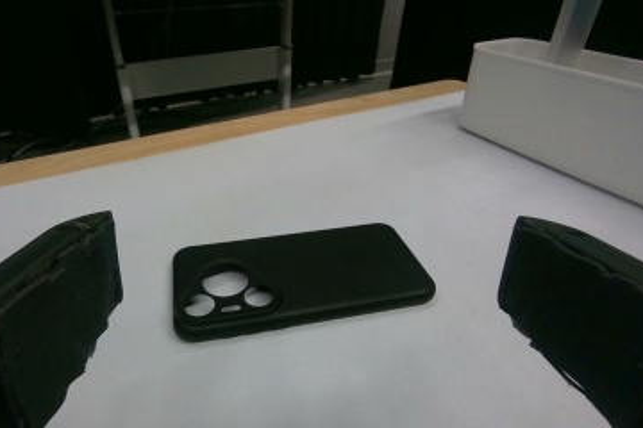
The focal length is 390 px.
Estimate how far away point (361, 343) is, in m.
0.221
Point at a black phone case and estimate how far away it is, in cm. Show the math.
Location: (300, 277)
Edges: (174, 297), (418, 262)
Size in pixels = √((418 − 174)² + (297 − 262)²) = 246 px
Actual size ≈ 16.1 cm
Distance = focal length × actual size ÷ size in pixels = 390 × 16.1 ÷ 246 = 25.5 cm
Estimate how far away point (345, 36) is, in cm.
249.0
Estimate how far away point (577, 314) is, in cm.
7.2
